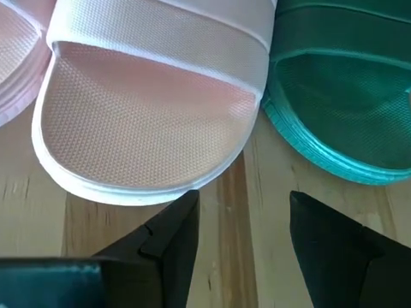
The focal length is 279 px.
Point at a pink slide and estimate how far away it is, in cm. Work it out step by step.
Position in the image: (149, 111)
Endpoints: (37, 102), (259, 102)
Size in pixels = 259 - 37 = 222 px
Actual size ~ 9.6 cm
Depth = focal length * actual size / size in pixels = 279 * 9.6 / 222 = 12.1 cm
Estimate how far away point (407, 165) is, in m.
0.160
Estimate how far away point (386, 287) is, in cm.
5.2
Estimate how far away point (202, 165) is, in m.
0.121
